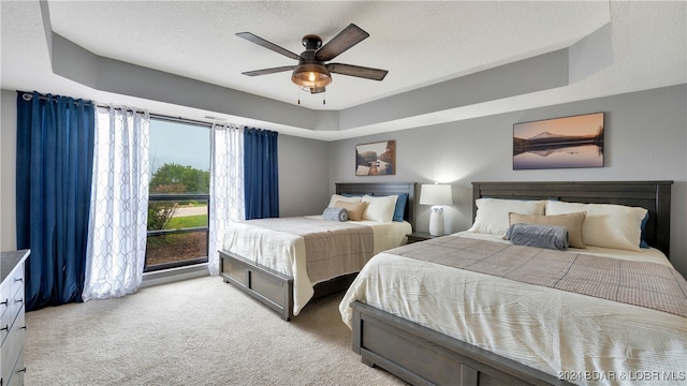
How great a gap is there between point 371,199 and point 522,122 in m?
2.14

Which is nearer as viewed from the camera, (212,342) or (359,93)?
(212,342)

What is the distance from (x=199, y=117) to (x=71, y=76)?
4.58 ft

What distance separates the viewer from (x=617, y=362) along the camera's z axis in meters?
1.15

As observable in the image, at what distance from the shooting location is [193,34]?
2301mm

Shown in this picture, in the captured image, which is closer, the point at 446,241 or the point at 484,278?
the point at 484,278

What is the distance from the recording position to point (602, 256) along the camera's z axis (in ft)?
6.91

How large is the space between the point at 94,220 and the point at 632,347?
14.6 ft

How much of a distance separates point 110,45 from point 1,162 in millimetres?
1636

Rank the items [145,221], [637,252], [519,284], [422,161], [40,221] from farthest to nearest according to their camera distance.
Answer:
[422,161] → [145,221] → [40,221] → [637,252] → [519,284]

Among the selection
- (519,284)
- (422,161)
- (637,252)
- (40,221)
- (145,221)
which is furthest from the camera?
(422,161)

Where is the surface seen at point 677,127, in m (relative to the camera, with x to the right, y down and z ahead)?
(2.94, -0.58, 2.49)

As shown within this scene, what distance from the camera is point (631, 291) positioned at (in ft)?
4.59

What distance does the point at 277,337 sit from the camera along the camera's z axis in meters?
2.46

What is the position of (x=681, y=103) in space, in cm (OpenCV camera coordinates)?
(295, -78, 247)

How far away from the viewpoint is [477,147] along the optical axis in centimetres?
368

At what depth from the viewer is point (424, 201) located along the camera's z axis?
380 cm

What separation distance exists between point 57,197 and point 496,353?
4.13 m

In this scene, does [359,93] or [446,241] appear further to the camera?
[359,93]

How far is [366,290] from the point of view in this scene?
2068 millimetres

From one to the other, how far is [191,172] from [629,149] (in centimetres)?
512

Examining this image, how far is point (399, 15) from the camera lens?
6.66 ft

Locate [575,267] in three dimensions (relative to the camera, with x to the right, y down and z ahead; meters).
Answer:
(1.48, 0.47, 1.80)
